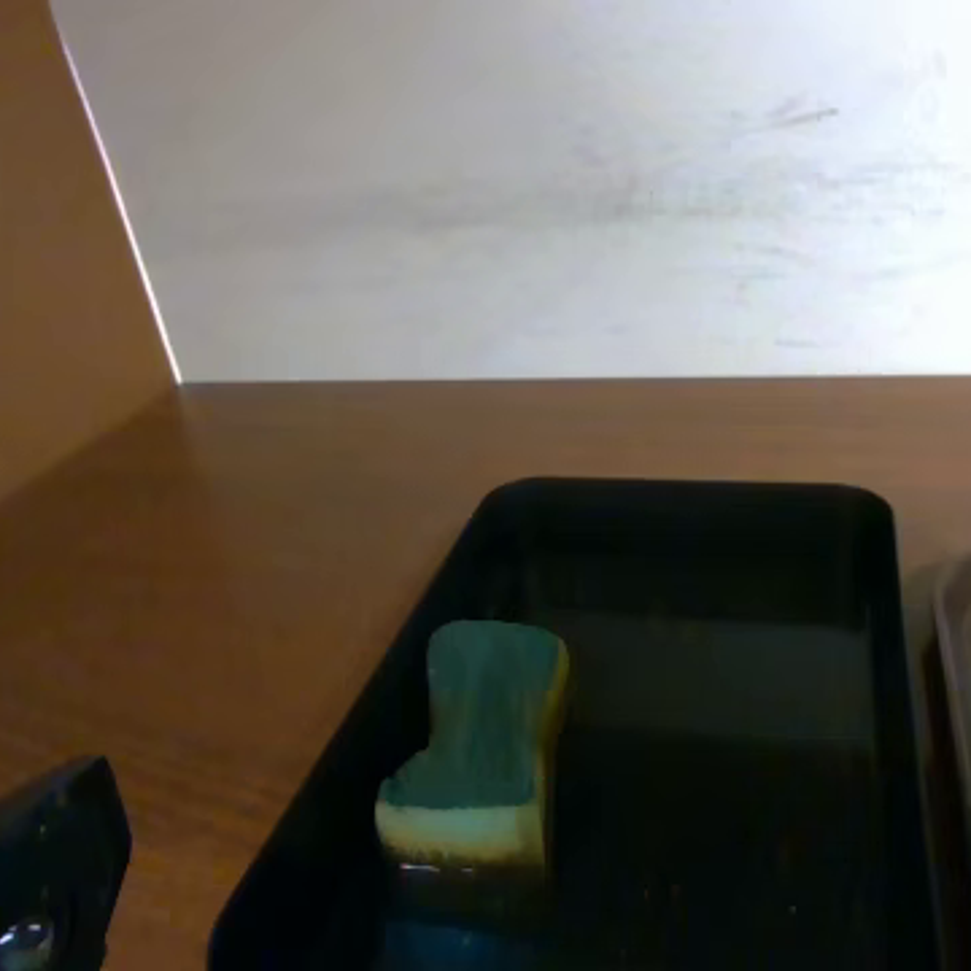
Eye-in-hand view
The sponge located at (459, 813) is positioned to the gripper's left.
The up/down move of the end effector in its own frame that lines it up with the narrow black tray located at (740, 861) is 159 millimeters down.
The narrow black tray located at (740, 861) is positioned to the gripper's right.
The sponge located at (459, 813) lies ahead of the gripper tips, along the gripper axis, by 131 millimeters.
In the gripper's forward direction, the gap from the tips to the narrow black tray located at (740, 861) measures 129 millimeters.
